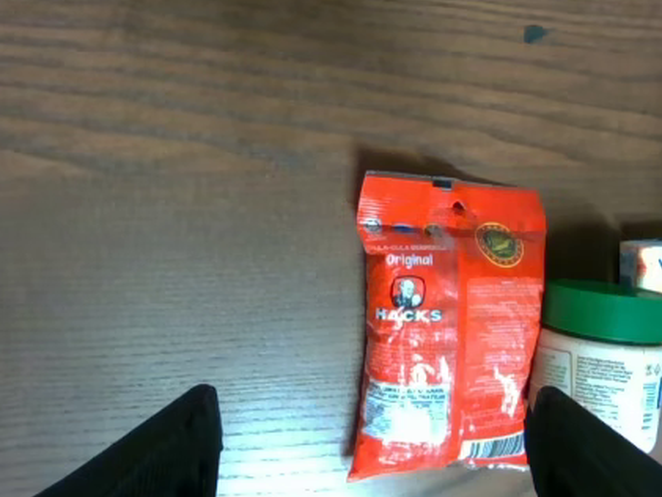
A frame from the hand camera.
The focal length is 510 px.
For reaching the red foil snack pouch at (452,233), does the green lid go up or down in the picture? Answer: up
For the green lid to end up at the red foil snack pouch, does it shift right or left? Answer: left
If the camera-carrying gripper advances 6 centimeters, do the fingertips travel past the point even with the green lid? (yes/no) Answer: no
